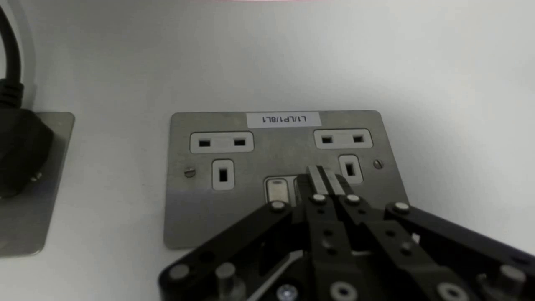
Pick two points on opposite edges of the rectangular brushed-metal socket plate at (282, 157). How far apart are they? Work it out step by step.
True size ≈ 14.9 cm
Edge pixels: (166, 184), (387, 138)
Size in pixels = sqrt((387 - 166)^2 + (184 - 138)^2) = 226 px
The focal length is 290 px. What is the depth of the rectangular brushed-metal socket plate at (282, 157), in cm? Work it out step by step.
Distance from the camera = focal length * true size / size in pixels = 290 * 14.9 / 226 = 19.1 cm
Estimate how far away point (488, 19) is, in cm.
27.2
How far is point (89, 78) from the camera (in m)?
0.20
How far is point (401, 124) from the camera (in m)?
0.21
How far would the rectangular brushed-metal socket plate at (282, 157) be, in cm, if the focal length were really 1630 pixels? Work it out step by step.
Distance from the camera = focal length * true size / size in pixels = 1630 * 14.9 / 226 = 107.5 cm
